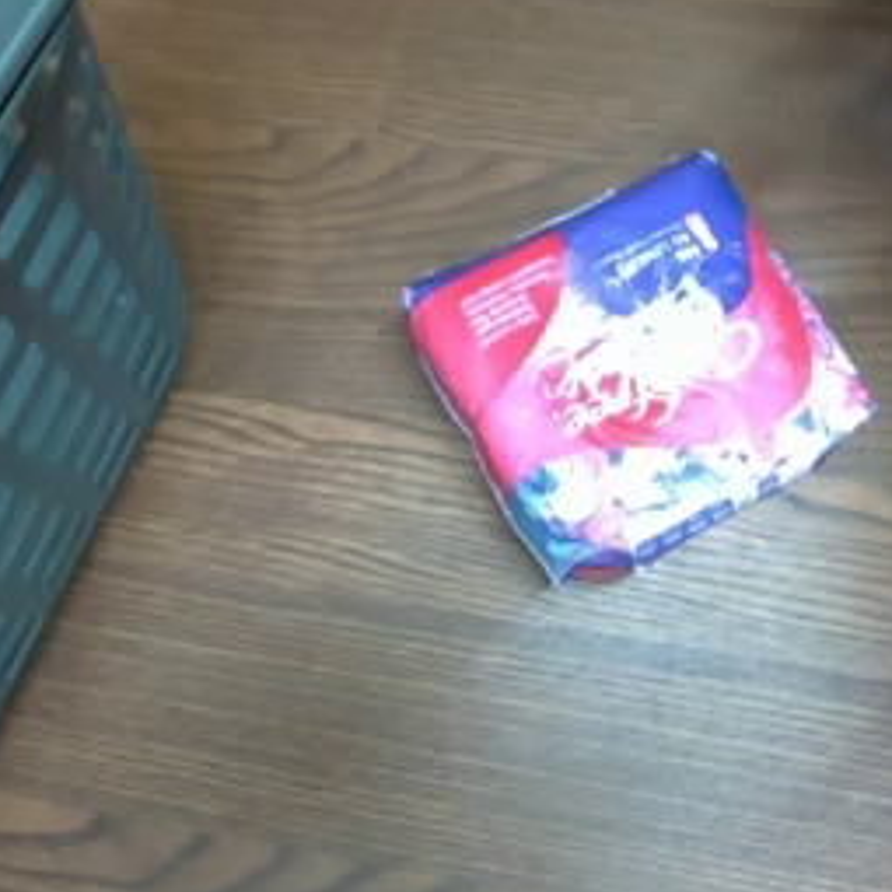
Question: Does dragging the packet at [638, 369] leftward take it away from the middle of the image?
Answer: no

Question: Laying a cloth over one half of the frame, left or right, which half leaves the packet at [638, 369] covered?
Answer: right

